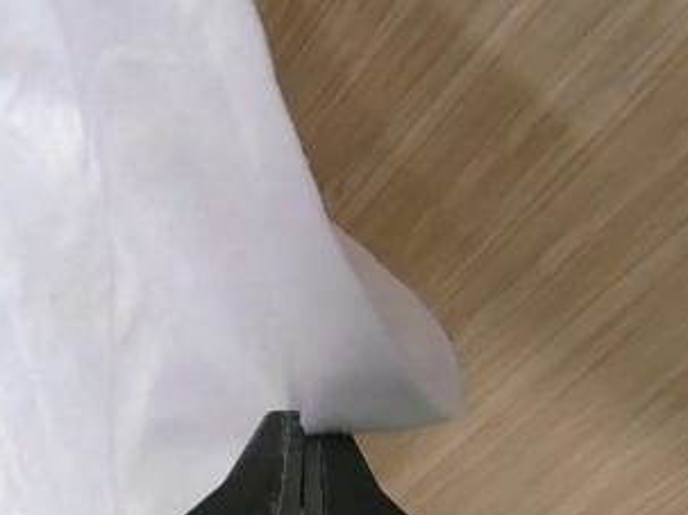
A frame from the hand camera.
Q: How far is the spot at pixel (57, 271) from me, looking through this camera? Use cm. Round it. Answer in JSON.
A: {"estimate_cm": 27}
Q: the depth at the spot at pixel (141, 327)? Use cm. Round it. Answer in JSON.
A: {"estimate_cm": 27}
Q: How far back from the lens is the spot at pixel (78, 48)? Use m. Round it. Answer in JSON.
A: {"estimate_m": 0.25}
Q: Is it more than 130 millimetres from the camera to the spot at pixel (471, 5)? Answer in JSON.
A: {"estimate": true}
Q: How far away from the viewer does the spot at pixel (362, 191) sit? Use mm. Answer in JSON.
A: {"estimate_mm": 230}
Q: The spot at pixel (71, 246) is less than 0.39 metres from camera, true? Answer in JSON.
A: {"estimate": true}
